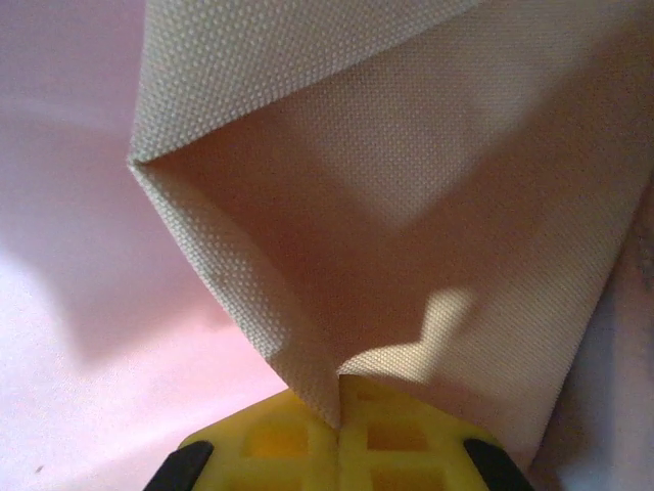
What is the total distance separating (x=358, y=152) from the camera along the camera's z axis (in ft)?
0.27

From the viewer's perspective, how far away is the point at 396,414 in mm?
71

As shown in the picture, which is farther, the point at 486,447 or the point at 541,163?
the point at 541,163

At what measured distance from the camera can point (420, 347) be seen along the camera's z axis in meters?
0.10

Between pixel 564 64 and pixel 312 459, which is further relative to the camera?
pixel 564 64

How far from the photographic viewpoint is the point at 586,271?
0.10 meters

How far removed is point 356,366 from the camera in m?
0.10

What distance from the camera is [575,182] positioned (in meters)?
0.09

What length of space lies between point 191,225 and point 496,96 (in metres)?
0.07

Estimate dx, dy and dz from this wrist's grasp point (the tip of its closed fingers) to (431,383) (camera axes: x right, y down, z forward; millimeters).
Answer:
(25, 0, 10)

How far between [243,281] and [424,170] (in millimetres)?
46

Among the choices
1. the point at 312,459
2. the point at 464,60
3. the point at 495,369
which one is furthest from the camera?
the point at 495,369

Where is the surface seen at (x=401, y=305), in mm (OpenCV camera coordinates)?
(18, 13, 97)

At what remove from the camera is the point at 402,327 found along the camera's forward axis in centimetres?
9.8

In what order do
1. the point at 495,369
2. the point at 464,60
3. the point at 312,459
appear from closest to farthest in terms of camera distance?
the point at 312,459 → the point at 464,60 → the point at 495,369

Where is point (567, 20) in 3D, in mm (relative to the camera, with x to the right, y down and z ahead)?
(47, -45, 79)

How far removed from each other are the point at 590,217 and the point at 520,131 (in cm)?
2.7

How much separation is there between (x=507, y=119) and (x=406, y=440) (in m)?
0.07

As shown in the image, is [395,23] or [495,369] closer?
[395,23]

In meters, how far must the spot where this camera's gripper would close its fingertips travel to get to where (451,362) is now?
0.03

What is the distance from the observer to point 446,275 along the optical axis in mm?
95

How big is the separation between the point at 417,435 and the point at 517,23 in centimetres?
7.9

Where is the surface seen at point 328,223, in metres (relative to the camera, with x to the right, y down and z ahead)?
(0.000, -0.006, 0.088)

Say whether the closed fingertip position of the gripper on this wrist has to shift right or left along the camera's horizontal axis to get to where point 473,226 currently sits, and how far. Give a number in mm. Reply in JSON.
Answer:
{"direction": "right", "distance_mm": 32}

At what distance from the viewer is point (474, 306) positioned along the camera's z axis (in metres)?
0.10

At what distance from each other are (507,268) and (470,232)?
1.3 centimetres
